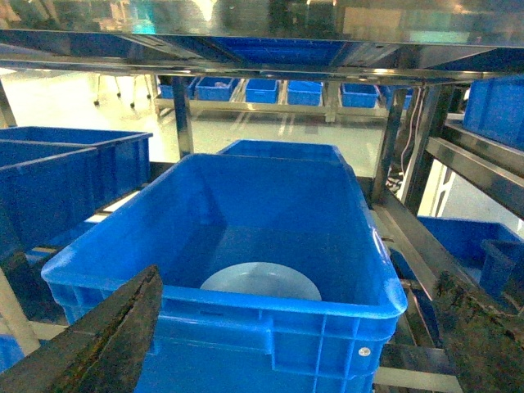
Side offset from my fingertips to the deep blue crate, in cm? Leave out the unit. Count right as positive. Answer: 4.8
distance from camera to the deep blue crate, in cm? Leave out the unit. Answer: 24.9
Going by the picture from the wrist, should the gripper shift up or shift down to point at the deep blue crate? Answer: down
